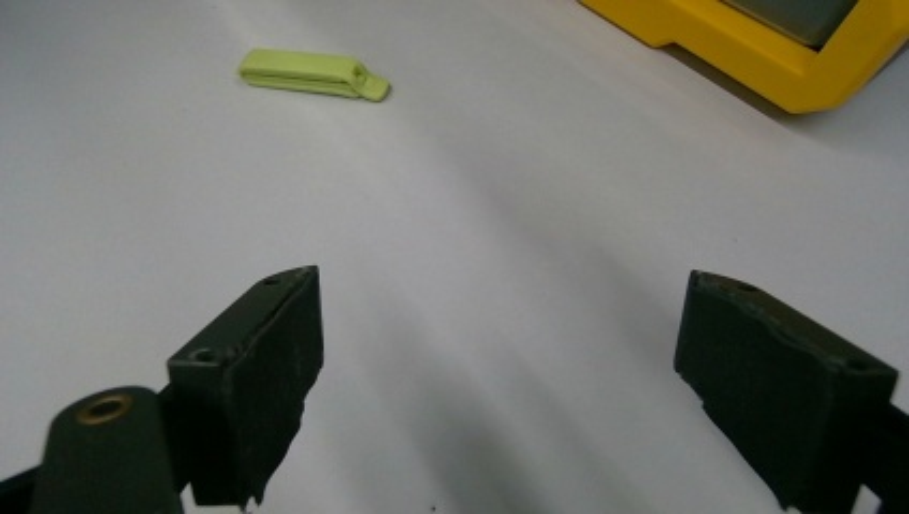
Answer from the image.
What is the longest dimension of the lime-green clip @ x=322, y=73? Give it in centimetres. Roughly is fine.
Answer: 6 centimetres
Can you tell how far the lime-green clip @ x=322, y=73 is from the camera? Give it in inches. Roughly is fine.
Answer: 8 inches
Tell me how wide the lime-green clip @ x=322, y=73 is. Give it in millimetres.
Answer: 15 millimetres
